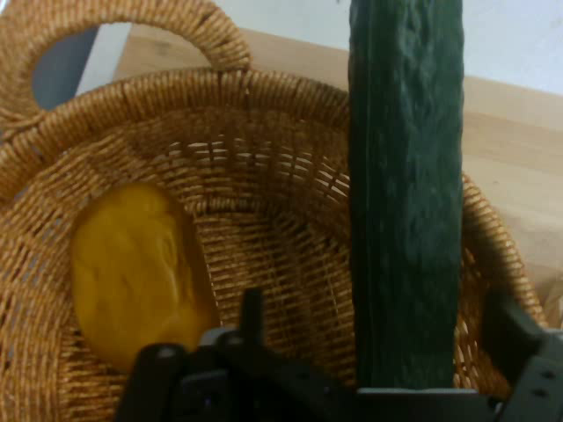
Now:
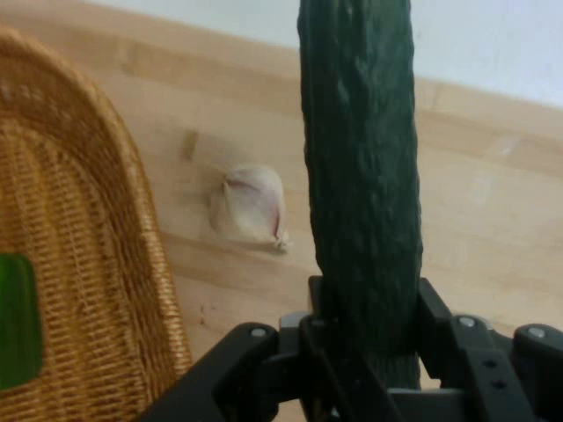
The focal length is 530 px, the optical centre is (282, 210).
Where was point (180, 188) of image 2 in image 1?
hidden
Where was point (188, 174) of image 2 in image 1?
hidden
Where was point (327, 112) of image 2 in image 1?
moved
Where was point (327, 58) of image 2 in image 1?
moved
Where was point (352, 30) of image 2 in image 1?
moved
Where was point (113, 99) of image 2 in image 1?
hidden
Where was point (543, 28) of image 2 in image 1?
out of view
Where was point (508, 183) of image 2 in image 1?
out of view
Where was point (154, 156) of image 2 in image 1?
hidden
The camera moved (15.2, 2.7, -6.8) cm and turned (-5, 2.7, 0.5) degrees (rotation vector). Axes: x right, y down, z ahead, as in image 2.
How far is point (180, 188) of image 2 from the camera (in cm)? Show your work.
Match in image 1: hidden, so can't triangulate
Depth by eye ≈ 34.4 cm
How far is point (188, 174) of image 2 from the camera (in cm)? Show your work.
Match in image 1: hidden, so can't triangulate
Depth by eye ≈ 34.5 cm
